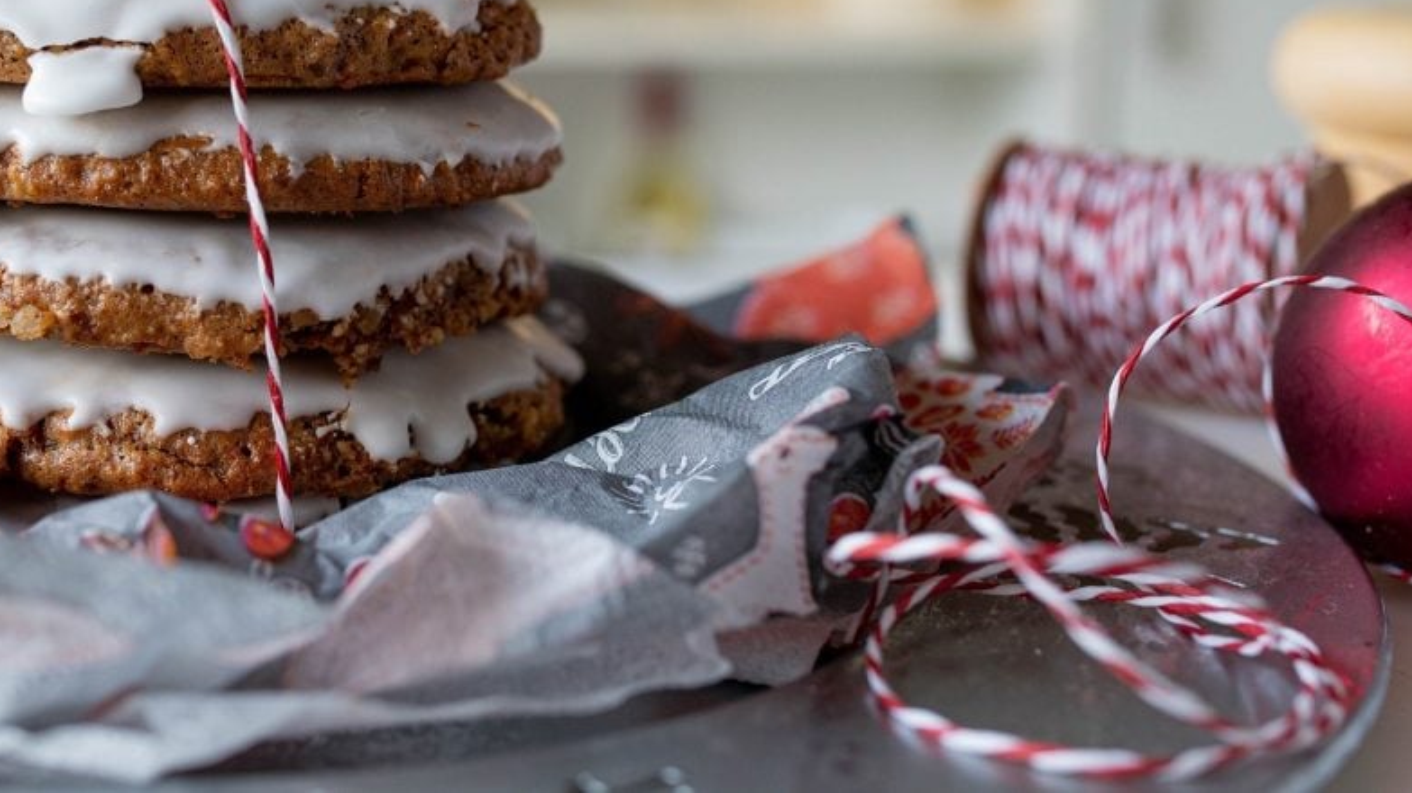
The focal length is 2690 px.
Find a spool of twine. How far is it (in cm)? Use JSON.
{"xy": [1138, 264], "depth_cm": 34.4}
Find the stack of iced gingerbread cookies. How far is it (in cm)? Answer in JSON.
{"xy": [141, 208], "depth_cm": 28.5}
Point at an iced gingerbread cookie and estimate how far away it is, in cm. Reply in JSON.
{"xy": [179, 408], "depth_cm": 28.2}
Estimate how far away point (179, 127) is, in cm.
27.8
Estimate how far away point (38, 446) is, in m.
0.284
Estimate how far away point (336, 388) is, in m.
0.288
